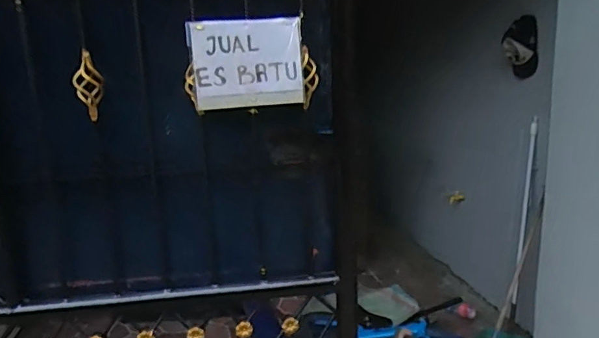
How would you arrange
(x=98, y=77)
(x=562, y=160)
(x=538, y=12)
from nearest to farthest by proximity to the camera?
(x=98, y=77) → (x=562, y=160) → (x=538, y=12)

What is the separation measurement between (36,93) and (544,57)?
6.758 feet

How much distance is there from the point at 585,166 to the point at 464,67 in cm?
96.6

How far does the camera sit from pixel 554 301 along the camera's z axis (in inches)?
72.59

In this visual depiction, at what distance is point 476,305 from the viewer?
2.41 metres

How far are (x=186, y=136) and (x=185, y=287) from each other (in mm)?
373

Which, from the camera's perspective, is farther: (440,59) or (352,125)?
(440,59)

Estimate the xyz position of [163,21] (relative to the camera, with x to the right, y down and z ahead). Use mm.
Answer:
(-302, -328, 1049)

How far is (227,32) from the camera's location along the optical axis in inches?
40.58

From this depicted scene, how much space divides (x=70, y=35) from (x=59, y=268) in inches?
20.87

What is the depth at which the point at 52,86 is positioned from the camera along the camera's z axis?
0.99 metres

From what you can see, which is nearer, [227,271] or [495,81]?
[227,271]

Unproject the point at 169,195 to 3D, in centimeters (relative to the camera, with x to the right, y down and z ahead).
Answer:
(-30.9, 6.4, 111.3)

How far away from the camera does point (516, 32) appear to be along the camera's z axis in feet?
7.34

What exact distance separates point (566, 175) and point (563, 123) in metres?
0.19

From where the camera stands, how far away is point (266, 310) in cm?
118.2

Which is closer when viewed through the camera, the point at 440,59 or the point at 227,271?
the point at 227,271

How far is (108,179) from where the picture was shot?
1064 mm

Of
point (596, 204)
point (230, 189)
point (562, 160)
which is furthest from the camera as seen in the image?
point (562, 160)

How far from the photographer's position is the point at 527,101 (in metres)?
2.31

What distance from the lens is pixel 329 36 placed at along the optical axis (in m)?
1.12

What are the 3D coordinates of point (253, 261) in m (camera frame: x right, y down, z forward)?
(-0.115, 0.230, 1.169)

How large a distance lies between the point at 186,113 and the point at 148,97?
0.296 ft
